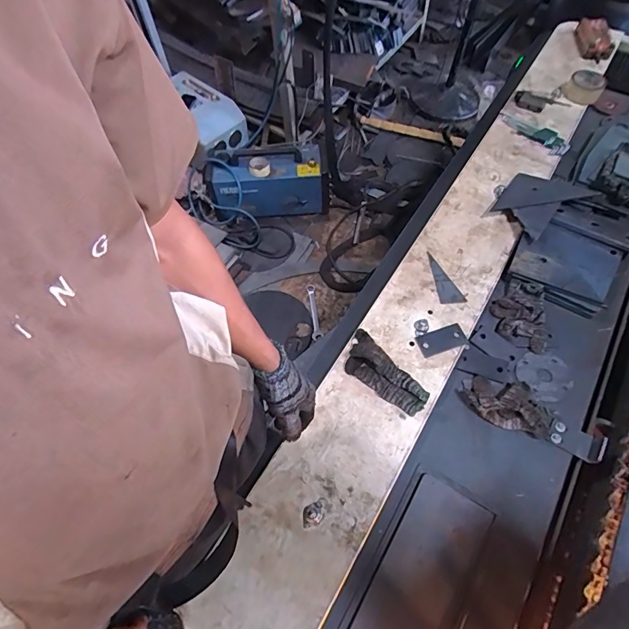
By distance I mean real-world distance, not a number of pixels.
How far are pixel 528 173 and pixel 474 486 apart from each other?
33.27 inches

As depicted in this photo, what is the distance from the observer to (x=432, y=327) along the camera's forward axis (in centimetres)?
90.7

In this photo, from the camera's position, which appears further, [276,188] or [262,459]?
[276,188]

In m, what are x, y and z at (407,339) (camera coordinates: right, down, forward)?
(0.197, 0.054, 0.895)

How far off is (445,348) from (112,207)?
29.57 inches

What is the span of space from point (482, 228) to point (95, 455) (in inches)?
39.36

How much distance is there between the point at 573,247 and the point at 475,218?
23.1 centimetres

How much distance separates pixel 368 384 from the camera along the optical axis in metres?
0.842

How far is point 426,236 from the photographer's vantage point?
103.5 centimetres

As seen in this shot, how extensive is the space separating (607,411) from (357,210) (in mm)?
1643

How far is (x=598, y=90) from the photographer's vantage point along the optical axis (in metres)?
1.279

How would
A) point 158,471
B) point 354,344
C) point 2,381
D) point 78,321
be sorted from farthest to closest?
point 354,344 > point 158,471 > point 78,321 > point 2,381

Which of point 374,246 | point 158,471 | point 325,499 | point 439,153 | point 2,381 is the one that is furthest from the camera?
point 439,153

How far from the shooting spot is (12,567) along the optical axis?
269 millimetres

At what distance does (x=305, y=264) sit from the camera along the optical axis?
214.2 centimetres

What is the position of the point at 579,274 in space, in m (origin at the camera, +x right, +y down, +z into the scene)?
(0.590, -0.089, 0.939)

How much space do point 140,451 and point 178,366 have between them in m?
0.070

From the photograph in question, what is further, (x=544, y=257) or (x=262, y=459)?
(x=544, y=257)

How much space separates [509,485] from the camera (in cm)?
76.0

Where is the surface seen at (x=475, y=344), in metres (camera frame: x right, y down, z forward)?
(0.343, 0.065, 0.900)

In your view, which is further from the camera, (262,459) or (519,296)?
(519,296)

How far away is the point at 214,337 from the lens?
18.01 inches

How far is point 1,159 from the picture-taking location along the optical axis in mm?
187
